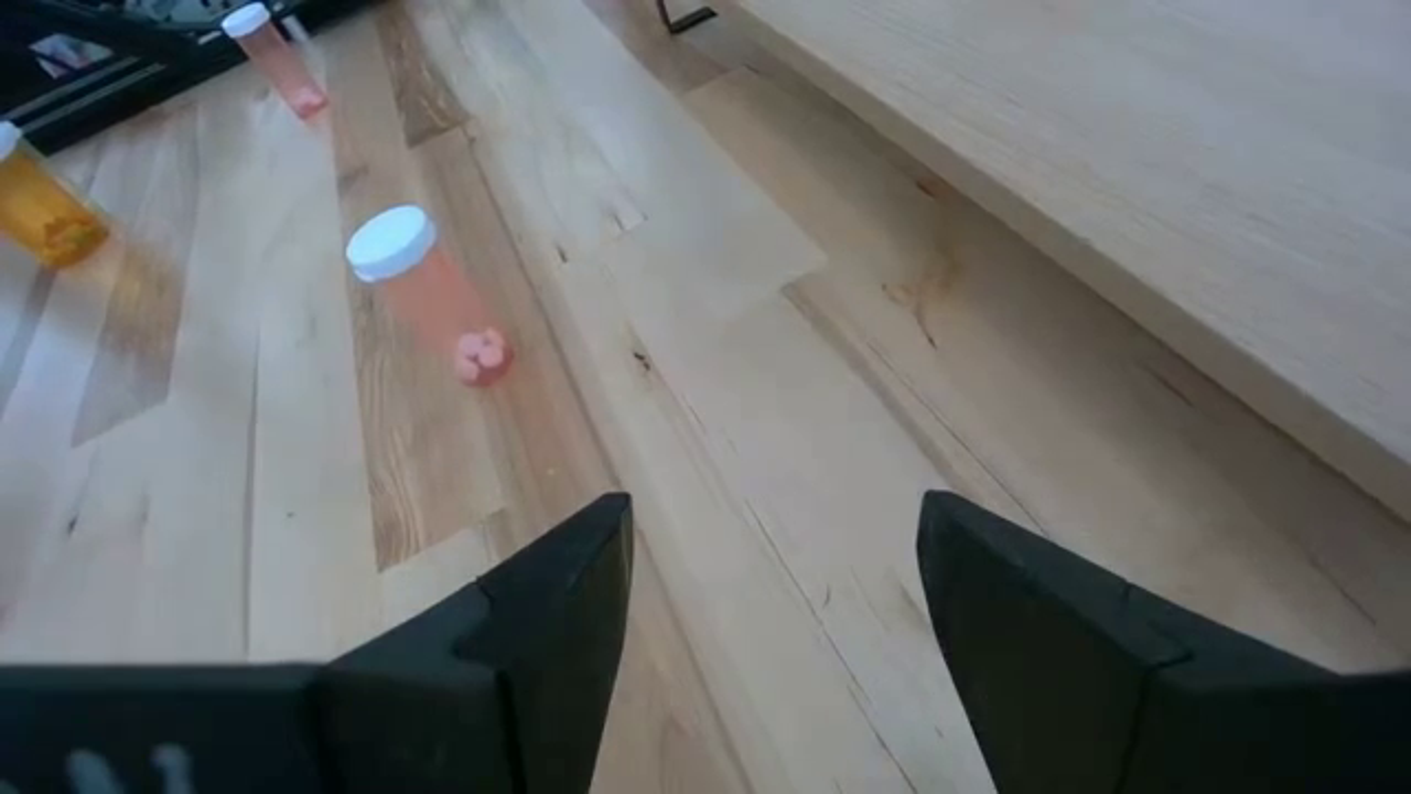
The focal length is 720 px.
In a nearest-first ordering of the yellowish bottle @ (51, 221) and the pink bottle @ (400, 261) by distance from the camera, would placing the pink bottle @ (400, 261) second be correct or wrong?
wrong
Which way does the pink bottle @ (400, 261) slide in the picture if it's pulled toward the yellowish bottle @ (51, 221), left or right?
left
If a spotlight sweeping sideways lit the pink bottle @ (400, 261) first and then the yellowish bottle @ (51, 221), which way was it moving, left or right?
left
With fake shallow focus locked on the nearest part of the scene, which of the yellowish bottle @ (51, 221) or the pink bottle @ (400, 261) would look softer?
the yellowish bottle
